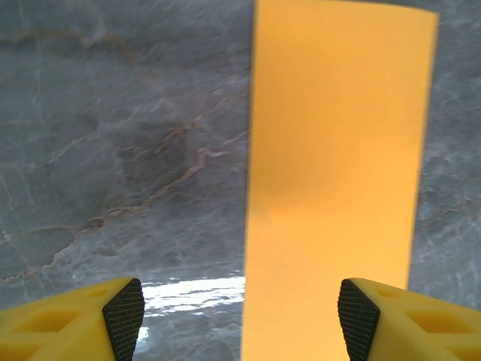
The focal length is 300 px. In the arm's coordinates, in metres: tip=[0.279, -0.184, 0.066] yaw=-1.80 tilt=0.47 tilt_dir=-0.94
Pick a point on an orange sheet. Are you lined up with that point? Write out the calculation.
Orange sheet: pixel (343, 67)
Where the gripper would land: (207, 241)
Error right in the picture ≈ 0.074 m
Error up in the picture ≈ 0.087 m
Picture right, in the arm's axes = (cos(yaw), sin(yaw)) = (cos(-1.80), sin(-1.80)) = (-0.227, -0.974)
Picture up, in the arm's axes = (-sin(yaw), cos(yaw)) = (0.974, -0.227)
Move = error right · picture right + error up · picture up = 0.074 · (-0.227, -0.974) + 0.087 · (0.974, -0.227) = (0.068, -0.092) m
Target = tip + move = (0.279, -0.184) + (0.068, -0.092) = (0.347, -0.276) m
Length of the move = √(0.068² + (-0.092)²) = 0.114 m
Lined up (within 0.02 m)? 0.114 ≥ 0.02, so no
